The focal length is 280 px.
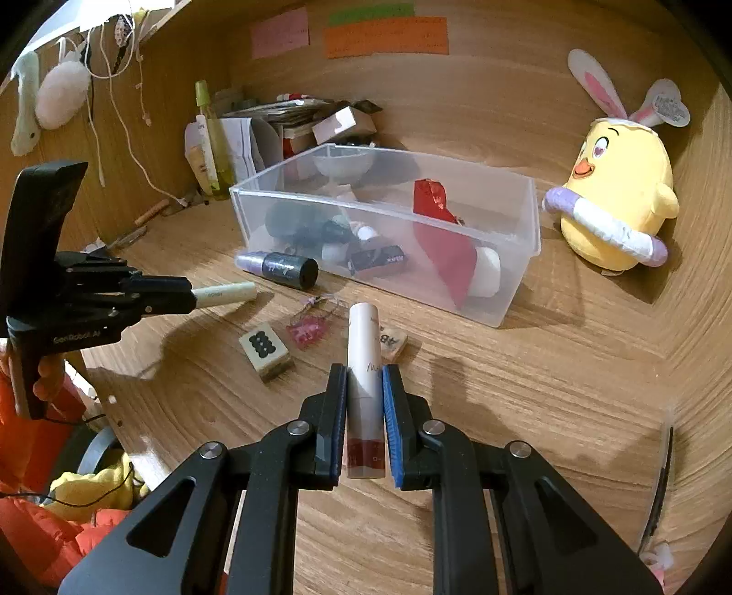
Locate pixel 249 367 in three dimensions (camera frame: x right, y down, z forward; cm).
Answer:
(-7.8, 4.4, 18.3)

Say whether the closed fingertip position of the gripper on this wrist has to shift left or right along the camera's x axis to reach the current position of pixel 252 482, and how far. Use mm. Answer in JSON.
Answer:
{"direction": "left", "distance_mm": 27}

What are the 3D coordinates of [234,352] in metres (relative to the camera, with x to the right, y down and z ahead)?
(-0.094, 0.036, 0.193)

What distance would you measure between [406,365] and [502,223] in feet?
0.703

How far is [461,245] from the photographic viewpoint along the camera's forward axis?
0.164 metres

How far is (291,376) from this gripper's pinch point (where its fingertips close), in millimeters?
68

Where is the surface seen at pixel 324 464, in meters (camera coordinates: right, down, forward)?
(-0.010, 0.043, 0.068)

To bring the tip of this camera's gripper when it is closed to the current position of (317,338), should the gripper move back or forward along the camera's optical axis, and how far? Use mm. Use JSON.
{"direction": "forward", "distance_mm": 69}

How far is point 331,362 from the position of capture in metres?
0.185

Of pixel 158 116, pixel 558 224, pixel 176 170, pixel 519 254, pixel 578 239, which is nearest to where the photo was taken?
pixel 519 254

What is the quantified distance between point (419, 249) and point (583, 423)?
0.165m

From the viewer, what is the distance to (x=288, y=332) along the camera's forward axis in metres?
0.204

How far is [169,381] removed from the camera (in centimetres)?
17.4

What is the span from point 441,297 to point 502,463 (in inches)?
5.94

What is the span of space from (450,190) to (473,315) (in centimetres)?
16.7

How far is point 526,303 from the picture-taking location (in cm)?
21.1

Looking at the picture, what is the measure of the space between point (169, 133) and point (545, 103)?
2.092ft

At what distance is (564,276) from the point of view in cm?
23.4

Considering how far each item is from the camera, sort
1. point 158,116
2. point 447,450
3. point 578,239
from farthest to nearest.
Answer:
1. point 158,116
2. point 578,239
3. point 447,450

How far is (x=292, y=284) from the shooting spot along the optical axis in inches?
9.06

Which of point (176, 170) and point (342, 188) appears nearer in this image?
point (342, 188)

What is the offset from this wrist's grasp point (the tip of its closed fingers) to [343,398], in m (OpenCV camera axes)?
(-0.007, -0.003, -0.033)

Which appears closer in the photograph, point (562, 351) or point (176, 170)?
point (562, 351)

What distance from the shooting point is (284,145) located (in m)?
0.381

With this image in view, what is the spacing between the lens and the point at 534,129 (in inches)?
10.96

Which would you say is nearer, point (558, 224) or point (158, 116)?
point (558, 224)

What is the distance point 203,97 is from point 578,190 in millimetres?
518
